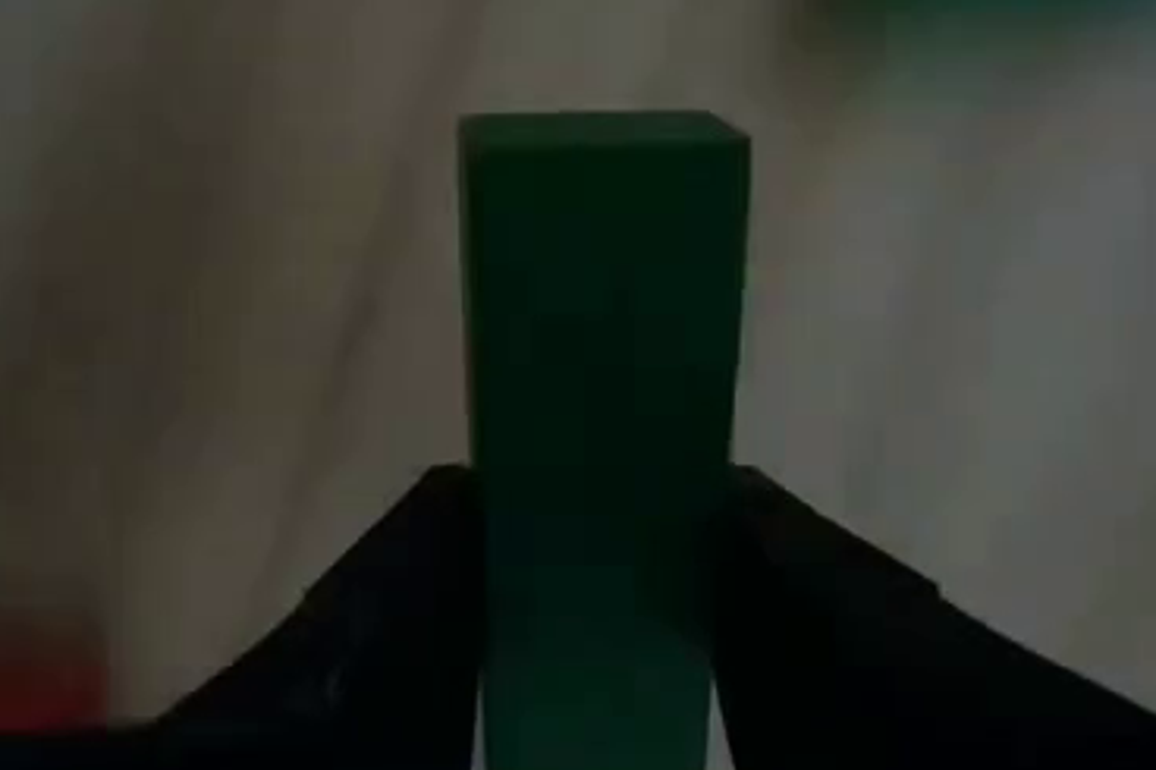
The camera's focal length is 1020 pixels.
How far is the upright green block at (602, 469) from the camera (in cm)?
9.3
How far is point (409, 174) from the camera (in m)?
0.149
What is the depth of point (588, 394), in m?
0.090
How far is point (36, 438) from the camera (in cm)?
14.3
